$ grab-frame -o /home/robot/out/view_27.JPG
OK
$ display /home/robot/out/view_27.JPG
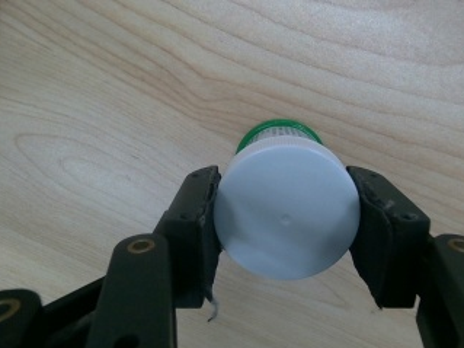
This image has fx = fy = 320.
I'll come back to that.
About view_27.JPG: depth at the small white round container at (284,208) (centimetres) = 7.4
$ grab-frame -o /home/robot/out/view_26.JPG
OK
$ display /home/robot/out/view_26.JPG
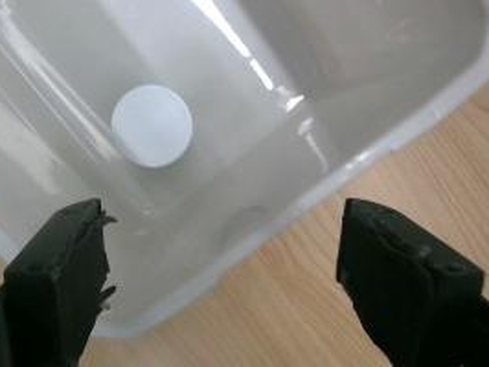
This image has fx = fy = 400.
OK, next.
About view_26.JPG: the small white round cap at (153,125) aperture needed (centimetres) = 4.0
